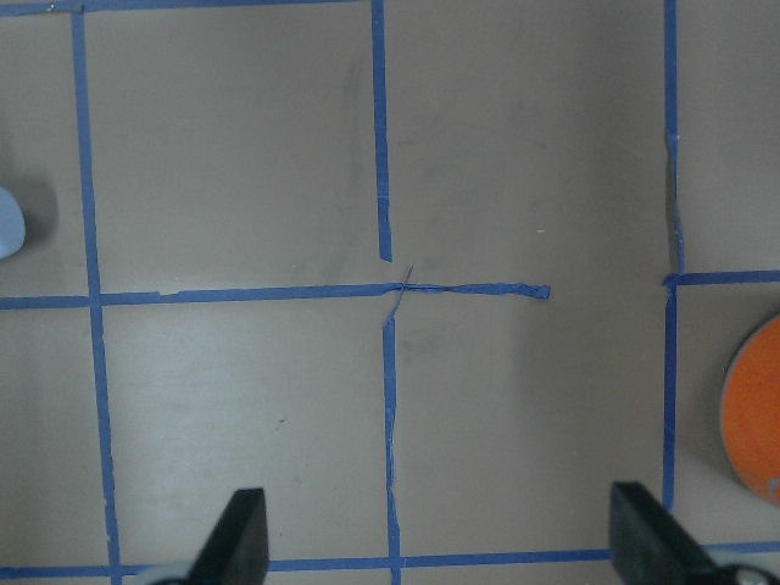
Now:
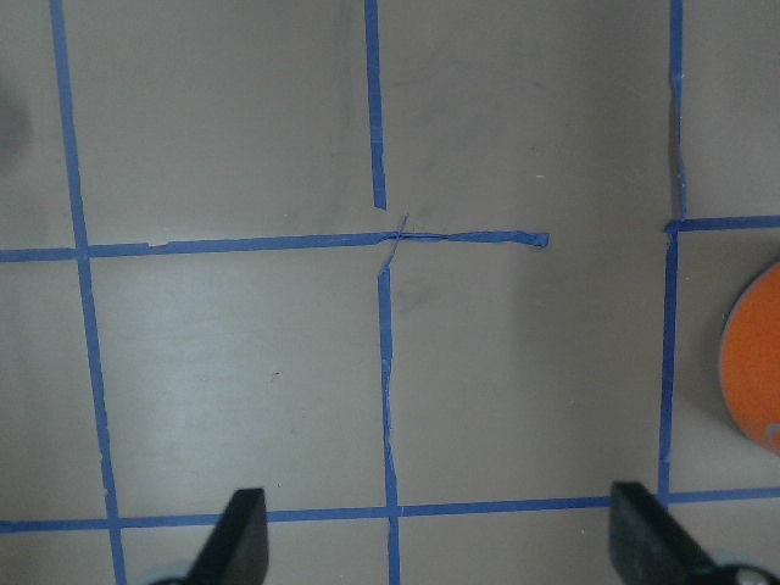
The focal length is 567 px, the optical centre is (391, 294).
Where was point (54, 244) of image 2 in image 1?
[68, 292]
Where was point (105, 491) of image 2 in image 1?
[108, 538]
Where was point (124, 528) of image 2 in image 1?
[126, 575]
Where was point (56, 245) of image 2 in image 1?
[70, 293]
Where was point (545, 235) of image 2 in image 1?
[546, 288]
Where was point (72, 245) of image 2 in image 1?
[85, 293]
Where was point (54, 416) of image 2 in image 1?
[60, 461]
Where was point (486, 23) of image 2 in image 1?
[489, 86]
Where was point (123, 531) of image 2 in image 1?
[124, 579]
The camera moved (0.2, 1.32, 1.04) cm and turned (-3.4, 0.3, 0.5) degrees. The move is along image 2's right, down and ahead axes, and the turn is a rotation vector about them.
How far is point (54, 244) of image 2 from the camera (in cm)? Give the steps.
Match in image 1: (68, 292)
Lens distortion: small
Without the rotation = (68, 292) rotated by (3.4, -0.3, -0.5) degrees = (63, 261)
Shift in y = 261 - 244 = 17 px
Pixels from centre = 261 - 294 = -33 px
Depth = (focal length * move down - pixels from centre * move ahead) / shift = (567 * 1.32 - (-33) * 1.04) / 17 = (748.44 - (-34.32)) / 17 = 782.76 / 17 = 46.0 cm
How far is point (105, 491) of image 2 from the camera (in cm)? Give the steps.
Match in image 1: (108, 538)
Lens distortion: small
Without the rotation = (108, 538) rotated by (3.4, -0.3, -0.5) degrees = (113, 502)
Shift in y = 502 - 491 = 11 px
Pixels from centre = 502 - 294 = 208 px
Depth = (focal length * move down - pixels from centre * move ahead) / shift = (567 * 1.32 - 208 * 1.04) / 11 = (748.44 - 216.32) / 11 = 532.12 / 11 = 48.4 cm
